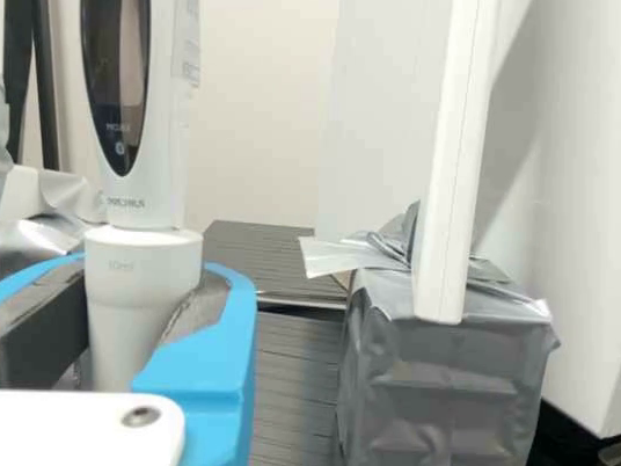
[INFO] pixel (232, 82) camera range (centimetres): 104
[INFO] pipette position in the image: (138, 272)
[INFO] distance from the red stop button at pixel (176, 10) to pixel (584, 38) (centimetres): Can't see any red stop button.
